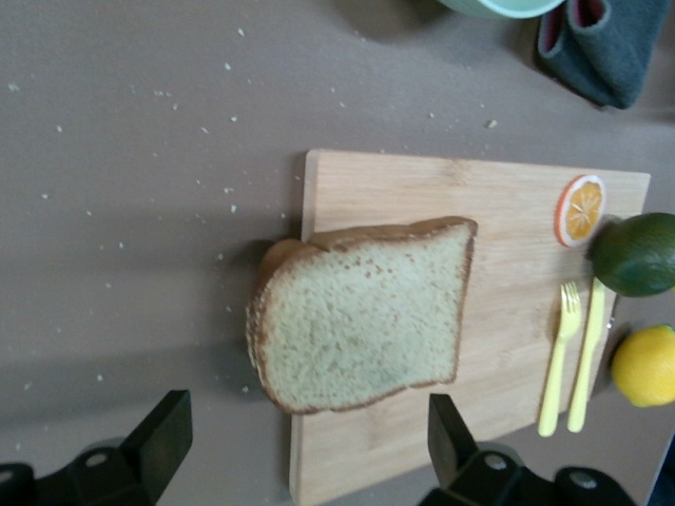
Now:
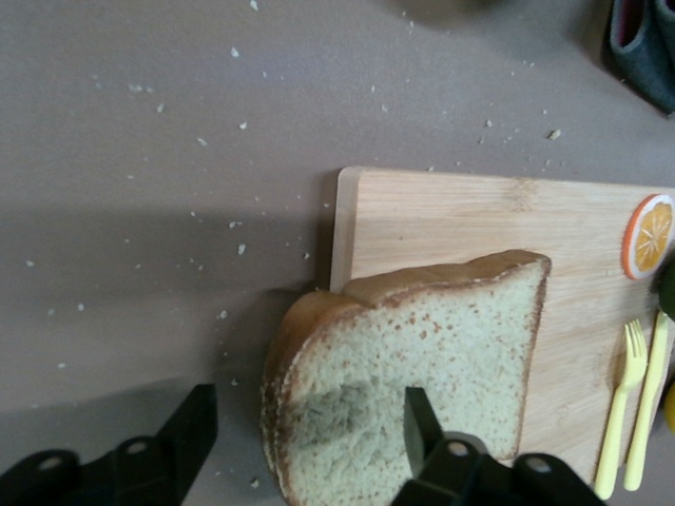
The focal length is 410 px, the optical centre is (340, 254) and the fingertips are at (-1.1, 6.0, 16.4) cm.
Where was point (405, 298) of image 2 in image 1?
[352, 246]
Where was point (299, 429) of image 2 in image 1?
[272, 336]
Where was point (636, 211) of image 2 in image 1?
[566, 188]
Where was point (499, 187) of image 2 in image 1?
[436, 165]
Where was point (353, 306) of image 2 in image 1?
[311, 249]
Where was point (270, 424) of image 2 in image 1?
[252, 332]
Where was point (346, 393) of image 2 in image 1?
[308, 313]
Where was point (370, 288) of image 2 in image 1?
[326, 237]
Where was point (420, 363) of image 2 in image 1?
[366, 296]
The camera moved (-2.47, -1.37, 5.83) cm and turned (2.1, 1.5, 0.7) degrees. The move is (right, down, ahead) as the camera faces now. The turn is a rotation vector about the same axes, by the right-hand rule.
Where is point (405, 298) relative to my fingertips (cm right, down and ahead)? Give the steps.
Same point in image 1: (352, 246)
Lens distortion: small
Without the rotation = (352, 246) rotated by (-2.1, -1.5, -0.7) degrees = (341, 261)
Disparity in x = 341 - 405 = -64 px
Pixels from centre = 341 - 340 = 1 px
Depth = (focal length × move right - pixels from centre × move ahead) / disparity = (410 × (-2.47) - 1 × 5.83) / (-64) = (-1012.7 - 5.83) / (-64) = -1018.53 / (-64) = 15.9 cm
Right of the camera = (x - centre x) × depth / focal length = (405 - 340) × 15.9 / 410 = 2.5 cm
Down from the camera = (y - centre y) × depth / focal length = (298 - 254) × 15.9 / 410 = 1.7 cm
Offset = (right, down, depth) - fingertips = (2.5, 1.7, 15.9) - (-1.1, 6.0, 16.4) = (3.6, -4.3, -0.5) cm
Between the fingers? no
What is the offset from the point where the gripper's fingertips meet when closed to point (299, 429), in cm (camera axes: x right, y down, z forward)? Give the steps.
Same point in image 1: (272, 336)
Lens distortion: small
Without the rotation = (272, 336) rotated by (-2.1, -1.5, -0.7) degrees = (261, 353)
Disparity in y = 353 - 429 = -76 px
Pixels from centre = 353 - 254 = 99 px
Depth = (focal length × move down - pixels from centre × move ahead) / disparity = (410 × (-1.37) - 99 × 5.83) / (-76) = (-561.7 - 577.17) / (-76) = -1138.87 / (-76) = 15.0 cm
Right of the camera = (x - centre x) × depth / focal length = (299 - 340) × 15.0 / 410 = -1.5 cm
Down from the camera = (y - centre y) × depth / focal length = (429 - 254) × 15.0 / 410 = 6.4 cm
Offset = (right, down, depth) - fingertips = (-1.5, 6.4, 15.0) - (-1.1, 6.0, 16.4) = (-0.4, 0.4, -1.4) cm
Between the fingers? yes
